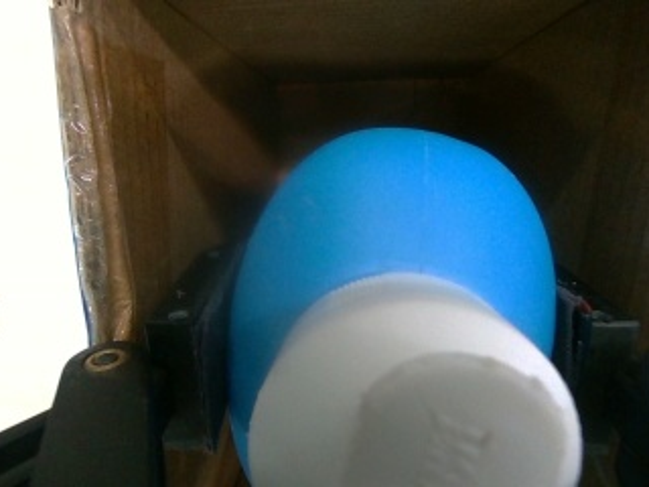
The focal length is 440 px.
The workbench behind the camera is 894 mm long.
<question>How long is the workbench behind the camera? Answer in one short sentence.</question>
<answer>The workbench is 894 mm long.</answer>
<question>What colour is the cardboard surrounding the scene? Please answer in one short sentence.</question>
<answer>The cardboard is brown.</answer>
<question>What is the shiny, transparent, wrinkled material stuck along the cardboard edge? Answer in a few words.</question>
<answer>Clear packing tape</answer>
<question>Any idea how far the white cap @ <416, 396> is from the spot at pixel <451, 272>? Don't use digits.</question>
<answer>Three centimetres</answer>
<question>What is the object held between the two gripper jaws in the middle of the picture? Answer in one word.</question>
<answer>Bottle</answer>
